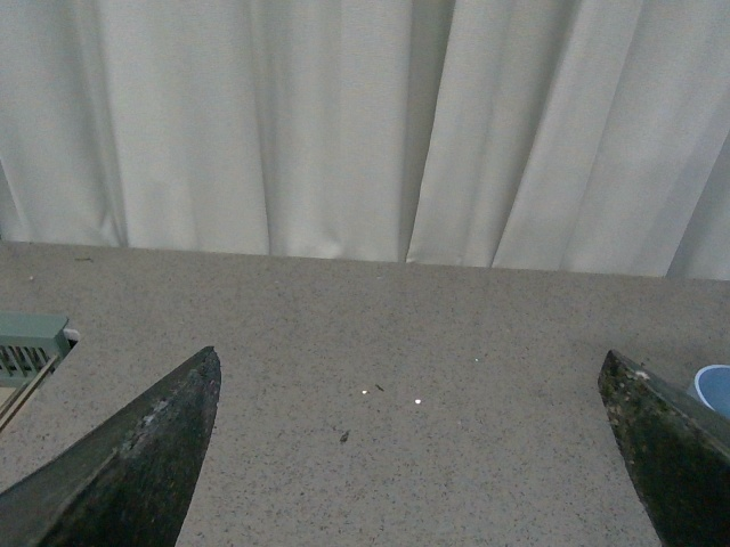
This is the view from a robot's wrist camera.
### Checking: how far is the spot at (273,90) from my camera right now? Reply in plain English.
In camera coordinates, the spot at (273,90) has a depth of 0.553 meters.

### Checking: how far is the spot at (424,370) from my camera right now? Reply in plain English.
In camera coordinates, the spot at (424,370) has a depth of 0.487 meters.

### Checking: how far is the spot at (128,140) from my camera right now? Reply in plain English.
In camera coordinates, the spot at (128,140) has a depth of 0.576 meters.

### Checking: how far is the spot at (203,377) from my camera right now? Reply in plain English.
In camera coordinates, the spot at (203,377) has a depth of 0.089 meters.

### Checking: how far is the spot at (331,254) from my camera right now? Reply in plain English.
In camera coordinates, the spot at (331,254) has a depth of 0.674 meters.

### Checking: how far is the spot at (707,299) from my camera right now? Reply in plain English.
In camera coordinates, the spot at (707,299) has a depth of 0.640 meters.

